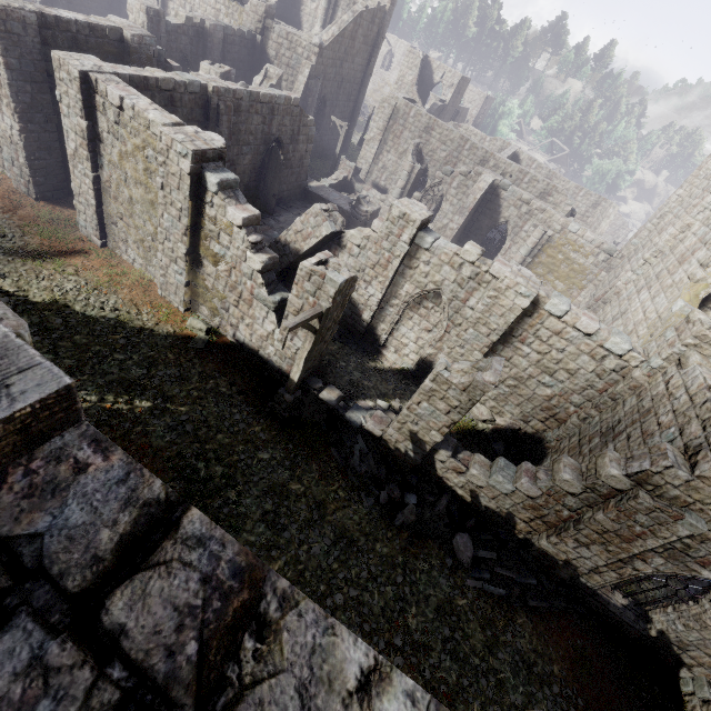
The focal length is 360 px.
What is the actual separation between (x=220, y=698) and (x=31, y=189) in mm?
20374

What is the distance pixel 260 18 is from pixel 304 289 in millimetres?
27992

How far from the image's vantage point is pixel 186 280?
1249 cm

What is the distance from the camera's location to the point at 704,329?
1004 centimetres

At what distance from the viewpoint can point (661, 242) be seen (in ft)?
55.0

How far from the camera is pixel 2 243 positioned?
12.6m

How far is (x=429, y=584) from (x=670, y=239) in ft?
60.8

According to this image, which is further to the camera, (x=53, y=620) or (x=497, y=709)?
(x=497, y=709)

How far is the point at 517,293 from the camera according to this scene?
12062 millimetres

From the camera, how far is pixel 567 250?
23.3m

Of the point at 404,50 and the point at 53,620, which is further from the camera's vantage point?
the point at 404,50

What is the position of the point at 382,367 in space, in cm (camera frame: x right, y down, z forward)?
(120, 51, 1566)

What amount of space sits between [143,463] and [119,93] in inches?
417

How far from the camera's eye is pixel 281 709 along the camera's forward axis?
2.99 feet

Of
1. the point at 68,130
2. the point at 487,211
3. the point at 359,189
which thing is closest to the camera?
the point at 68,130

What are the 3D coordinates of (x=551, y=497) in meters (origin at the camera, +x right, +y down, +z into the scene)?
(5.30, 3.83, 9.62)

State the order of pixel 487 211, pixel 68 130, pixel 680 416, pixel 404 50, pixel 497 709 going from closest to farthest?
1. pixel 497 709
2. pixel 680 416
3. pixel 68 130
4. pixel 487 211
5. pixel 404 50

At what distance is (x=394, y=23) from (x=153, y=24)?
79729 millimetres

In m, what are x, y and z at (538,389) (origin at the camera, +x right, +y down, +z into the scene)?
(7.02, 1.30, 13.66)

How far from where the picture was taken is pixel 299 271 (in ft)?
32.2

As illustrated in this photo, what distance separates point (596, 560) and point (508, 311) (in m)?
7.70

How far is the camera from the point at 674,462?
7785 millimetres

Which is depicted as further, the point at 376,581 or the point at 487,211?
the point at 487,211
